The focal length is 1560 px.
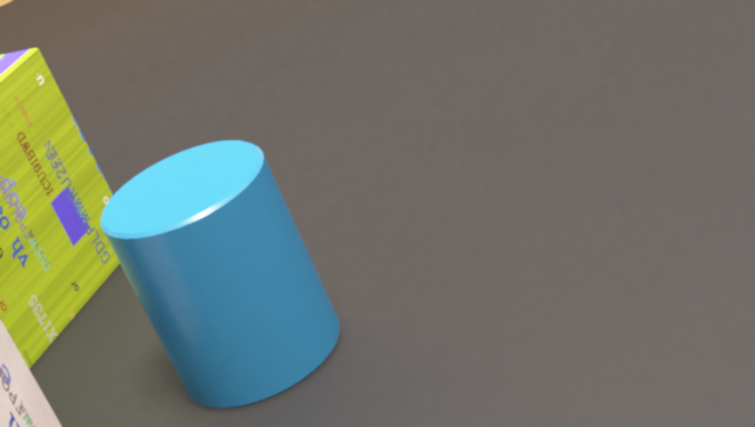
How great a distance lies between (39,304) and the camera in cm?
60.1

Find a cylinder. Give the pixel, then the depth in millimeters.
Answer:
[223,273], 491 millimeters

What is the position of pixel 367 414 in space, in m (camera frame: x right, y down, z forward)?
(-0.003, 0.063, 0.485)

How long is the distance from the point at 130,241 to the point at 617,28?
0.269 meters

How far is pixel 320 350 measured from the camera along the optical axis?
20.39 inches

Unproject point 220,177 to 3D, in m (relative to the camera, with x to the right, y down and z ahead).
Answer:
(-0.051, -0.012, 0.501)

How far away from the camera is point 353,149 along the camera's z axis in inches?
26.01

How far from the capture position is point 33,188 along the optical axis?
1.985 feet

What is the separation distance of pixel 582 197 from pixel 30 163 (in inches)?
8.44

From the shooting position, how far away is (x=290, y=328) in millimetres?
508

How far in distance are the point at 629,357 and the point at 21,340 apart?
0.810ft

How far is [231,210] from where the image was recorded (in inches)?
19.16

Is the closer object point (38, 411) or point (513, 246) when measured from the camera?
point (38, 411)

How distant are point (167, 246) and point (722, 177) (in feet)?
0.622

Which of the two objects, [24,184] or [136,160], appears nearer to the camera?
[24,184]

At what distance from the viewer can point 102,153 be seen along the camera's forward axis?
0.765 meters

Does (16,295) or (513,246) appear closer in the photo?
(513,246)

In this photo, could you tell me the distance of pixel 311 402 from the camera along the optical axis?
1.648ft
